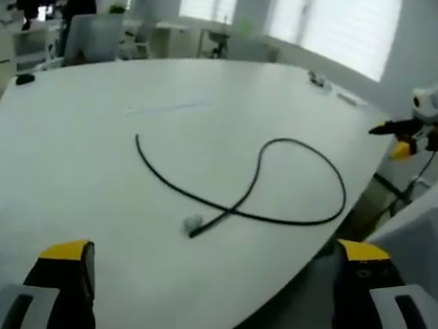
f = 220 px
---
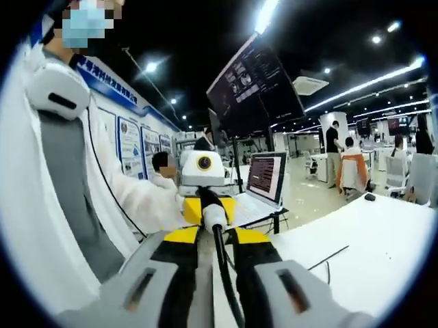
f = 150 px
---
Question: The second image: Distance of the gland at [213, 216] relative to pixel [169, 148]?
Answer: Approximately 3787 millimeters.

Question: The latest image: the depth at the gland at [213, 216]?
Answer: Approximately 123 millimeters.

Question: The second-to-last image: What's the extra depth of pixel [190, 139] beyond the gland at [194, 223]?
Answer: Approximately 208 millimeters.

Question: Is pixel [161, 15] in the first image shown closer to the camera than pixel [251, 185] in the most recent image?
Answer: No.

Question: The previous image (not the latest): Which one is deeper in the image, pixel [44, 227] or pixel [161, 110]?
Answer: Pixel [161, 110].

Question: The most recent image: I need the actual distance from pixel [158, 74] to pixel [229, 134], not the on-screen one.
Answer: Approximately 2219 millimeters.

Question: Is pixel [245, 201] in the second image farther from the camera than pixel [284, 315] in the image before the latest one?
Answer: Yes.

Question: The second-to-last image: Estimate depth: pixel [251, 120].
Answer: Approximately 720 millimeters.

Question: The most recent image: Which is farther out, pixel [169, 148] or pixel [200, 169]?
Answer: Pixel [169, 148].

